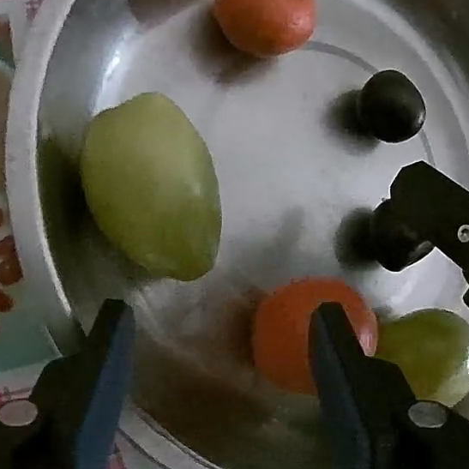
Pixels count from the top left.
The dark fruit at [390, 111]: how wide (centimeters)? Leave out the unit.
2.8
